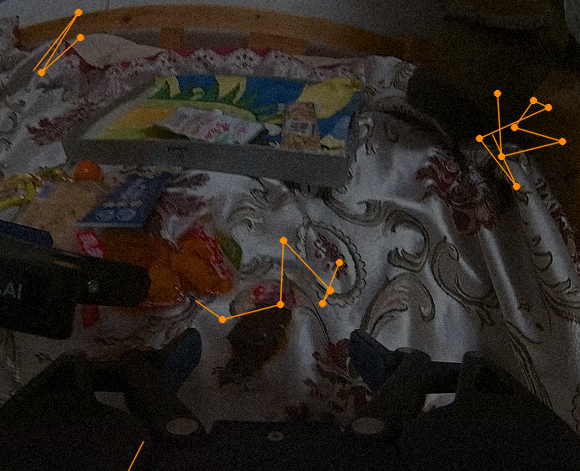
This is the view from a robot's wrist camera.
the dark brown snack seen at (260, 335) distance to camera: 16.7 cm
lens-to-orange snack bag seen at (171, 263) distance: 19.3 cm
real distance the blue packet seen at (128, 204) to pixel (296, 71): 42.6 cm
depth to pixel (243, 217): 26.1 cm
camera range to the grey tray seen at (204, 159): 29.8 cm
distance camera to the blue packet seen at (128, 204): 19.1 cm
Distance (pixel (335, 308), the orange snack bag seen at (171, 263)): 11.8 cm
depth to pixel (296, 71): 50.2 cm
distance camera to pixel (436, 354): 18.8 cm
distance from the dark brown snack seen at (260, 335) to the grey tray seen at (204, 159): 19.6 cm
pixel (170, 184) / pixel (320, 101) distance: 28.2 cm
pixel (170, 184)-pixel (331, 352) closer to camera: Pixel (331, 352)
